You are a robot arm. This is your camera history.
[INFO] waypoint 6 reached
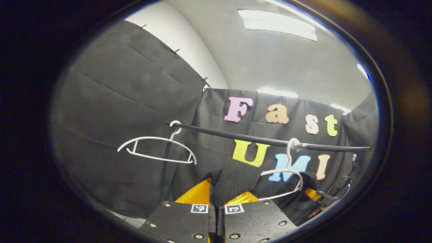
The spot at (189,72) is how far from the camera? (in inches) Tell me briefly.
Roughly 47.2 in from the viewpoint.
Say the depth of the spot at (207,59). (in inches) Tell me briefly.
74.8 in or so.
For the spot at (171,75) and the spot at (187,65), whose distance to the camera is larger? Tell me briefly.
The spot at (187,65) is deeper.
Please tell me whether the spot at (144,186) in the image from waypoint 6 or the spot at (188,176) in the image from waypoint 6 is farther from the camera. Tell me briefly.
It would be the spot at (188,176) in the image from waypoint 6.
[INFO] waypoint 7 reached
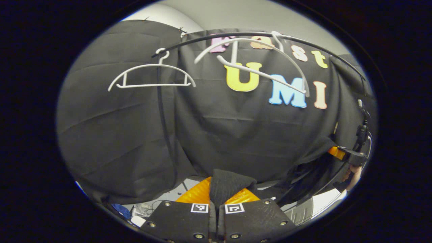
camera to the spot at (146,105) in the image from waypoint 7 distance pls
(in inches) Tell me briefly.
Looks like 29.8 in.
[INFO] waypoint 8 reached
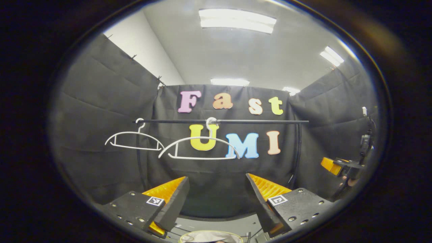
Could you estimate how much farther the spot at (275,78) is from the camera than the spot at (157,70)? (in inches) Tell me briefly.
My estimate is 35.7 in.
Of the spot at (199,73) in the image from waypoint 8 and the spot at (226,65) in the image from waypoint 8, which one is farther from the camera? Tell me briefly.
The spot at (199,73) in the image from waypoint 8 is the more distant one.
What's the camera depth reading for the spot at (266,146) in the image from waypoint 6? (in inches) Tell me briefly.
The depth is 34.6 in.
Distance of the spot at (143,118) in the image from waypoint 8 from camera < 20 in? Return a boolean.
False
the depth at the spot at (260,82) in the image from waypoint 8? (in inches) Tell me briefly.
Somewhere near 115.0 in.
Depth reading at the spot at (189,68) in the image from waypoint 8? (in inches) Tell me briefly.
The depth is 101.9 in.
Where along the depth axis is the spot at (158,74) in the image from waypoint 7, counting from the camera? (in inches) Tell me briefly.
Close to 15.0 in.
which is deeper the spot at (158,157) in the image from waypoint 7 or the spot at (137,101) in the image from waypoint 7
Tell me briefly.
The spot at (158,157) in the image from waypoint 7.
